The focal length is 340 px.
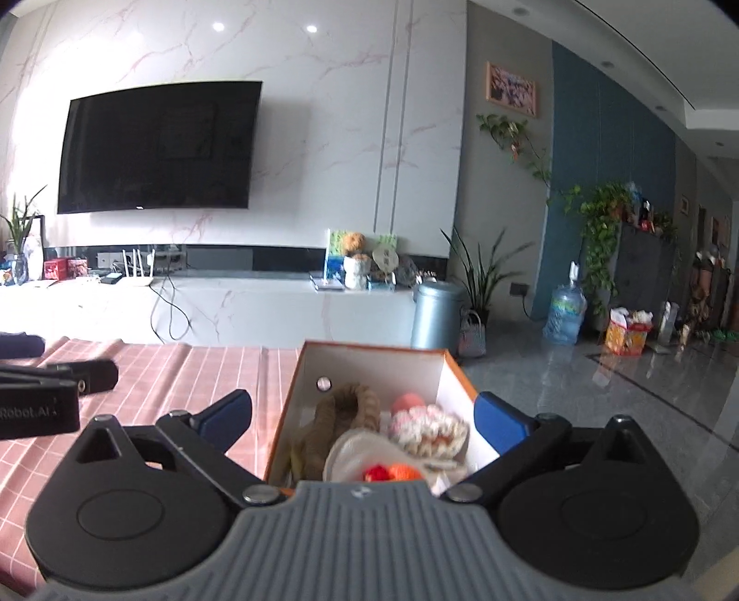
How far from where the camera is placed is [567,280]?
234.8 centimetres

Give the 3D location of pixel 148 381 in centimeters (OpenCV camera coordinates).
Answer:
(-37.9, 12.1, 51.5)

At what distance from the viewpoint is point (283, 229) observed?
1.793 m

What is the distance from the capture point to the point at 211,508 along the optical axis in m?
0.049

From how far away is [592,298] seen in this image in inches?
89.58

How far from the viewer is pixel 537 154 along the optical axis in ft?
6.607

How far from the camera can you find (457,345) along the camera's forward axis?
5.622 ft

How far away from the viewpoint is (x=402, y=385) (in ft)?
1.679

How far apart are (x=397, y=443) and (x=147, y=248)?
1824 mm

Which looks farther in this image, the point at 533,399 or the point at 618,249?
the point at 618,249

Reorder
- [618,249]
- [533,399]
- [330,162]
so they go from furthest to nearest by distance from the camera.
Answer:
[618,249]
[330,162]
[533,399]

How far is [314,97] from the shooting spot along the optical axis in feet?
5.273

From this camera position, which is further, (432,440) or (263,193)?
(263,193)

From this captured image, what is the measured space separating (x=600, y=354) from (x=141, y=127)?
317.4 cm

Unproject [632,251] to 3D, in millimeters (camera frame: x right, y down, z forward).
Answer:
(2087, -472, 2076)

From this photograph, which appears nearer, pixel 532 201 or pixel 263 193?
pixel 263 193

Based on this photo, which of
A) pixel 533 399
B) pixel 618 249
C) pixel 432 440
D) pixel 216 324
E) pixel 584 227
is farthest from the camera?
pixel 584 227

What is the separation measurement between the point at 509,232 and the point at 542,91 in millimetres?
1138

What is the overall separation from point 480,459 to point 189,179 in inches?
68.23

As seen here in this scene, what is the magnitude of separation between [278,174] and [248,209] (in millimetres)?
244

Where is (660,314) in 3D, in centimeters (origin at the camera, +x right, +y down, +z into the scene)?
(281.7, 1.7, 239.9)

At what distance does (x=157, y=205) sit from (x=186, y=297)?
0.511 meters

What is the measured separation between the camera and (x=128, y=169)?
1378 mm
